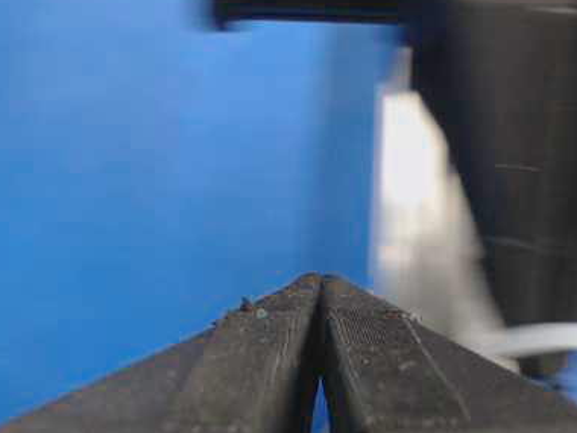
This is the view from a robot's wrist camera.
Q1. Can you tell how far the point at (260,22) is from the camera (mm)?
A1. 330 mm

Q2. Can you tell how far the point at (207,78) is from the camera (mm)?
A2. 314 mm

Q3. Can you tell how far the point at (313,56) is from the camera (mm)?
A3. 322 mm

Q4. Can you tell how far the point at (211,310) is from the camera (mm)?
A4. 262 mm

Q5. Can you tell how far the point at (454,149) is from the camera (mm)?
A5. 183 mm

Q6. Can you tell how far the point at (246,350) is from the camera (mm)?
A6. 101 mm

